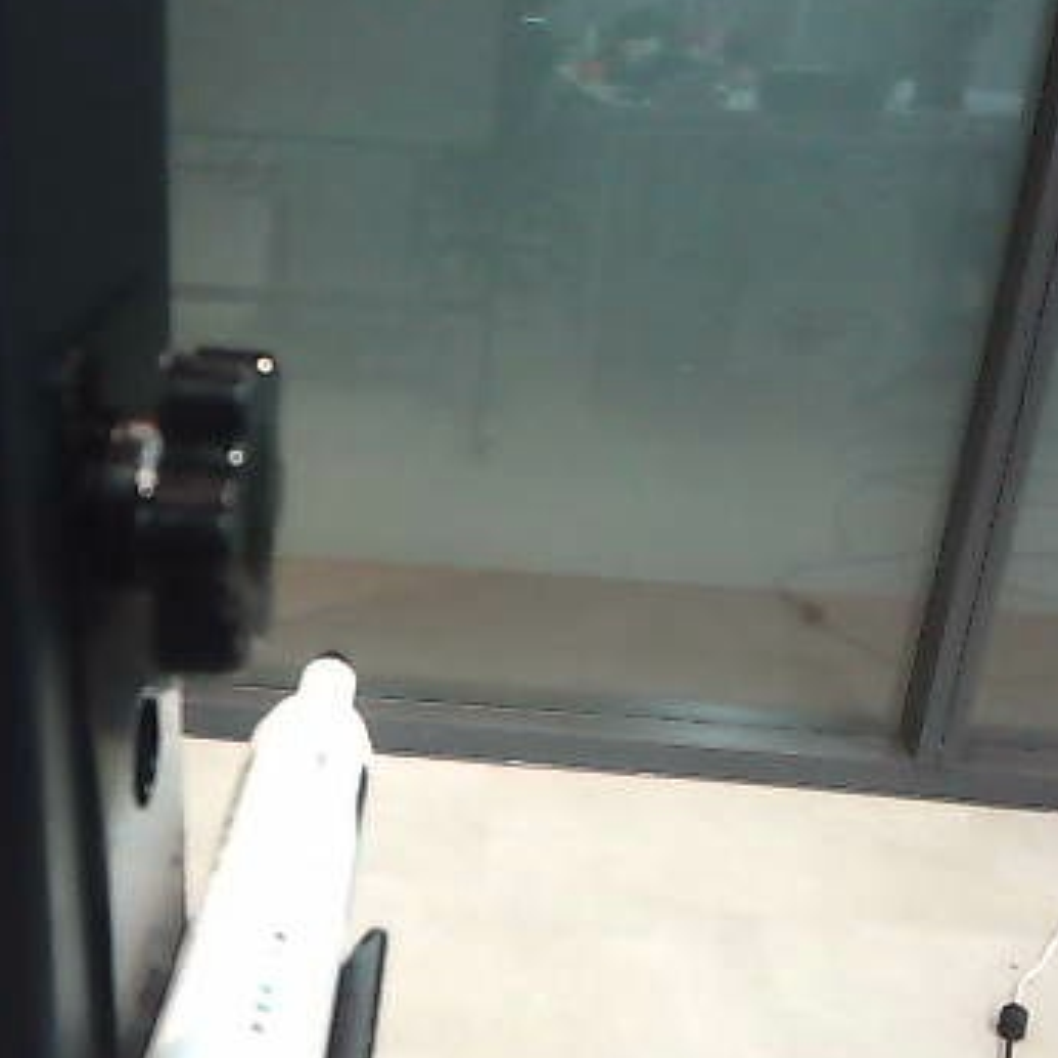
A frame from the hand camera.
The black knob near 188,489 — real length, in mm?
It comes to about 21 mm.
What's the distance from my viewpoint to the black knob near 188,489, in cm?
Roughly 8.7 cm from the viewpoint.
